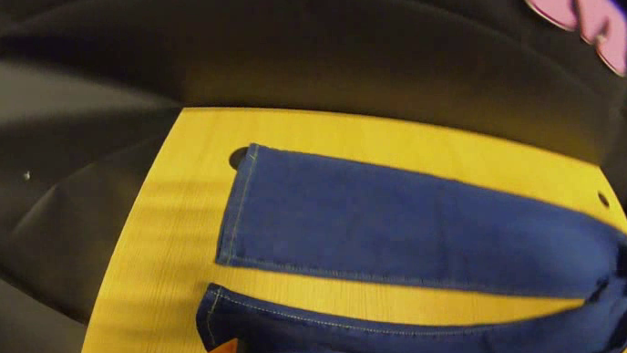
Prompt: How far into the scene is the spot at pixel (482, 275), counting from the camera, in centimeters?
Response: About 31.4 cm

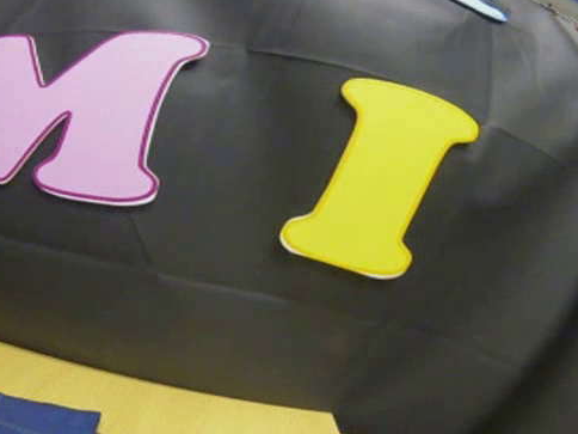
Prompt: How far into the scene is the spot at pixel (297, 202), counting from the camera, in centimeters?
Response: About 41.9 cm

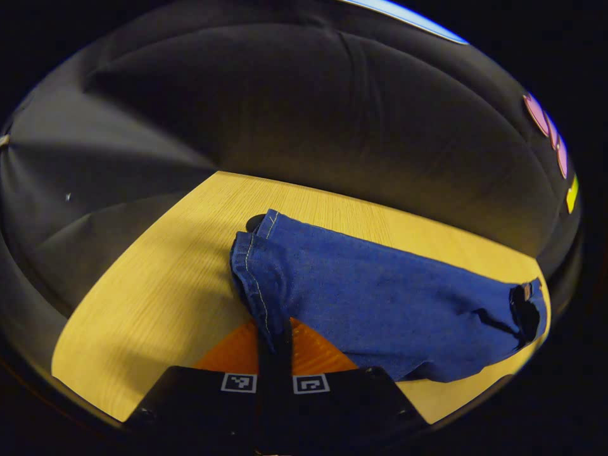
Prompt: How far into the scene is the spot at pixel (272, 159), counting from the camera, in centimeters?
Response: About 30.4 cm

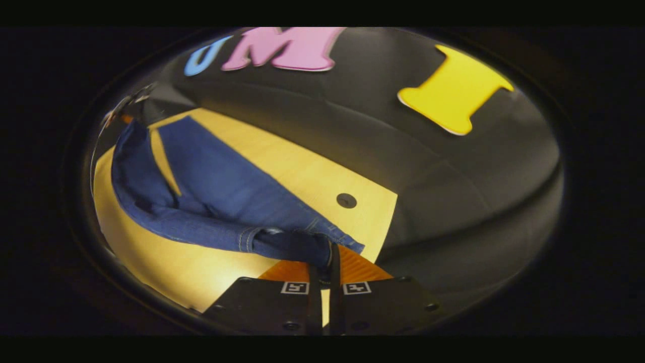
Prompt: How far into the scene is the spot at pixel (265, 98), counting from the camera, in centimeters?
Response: About 33.2 cm

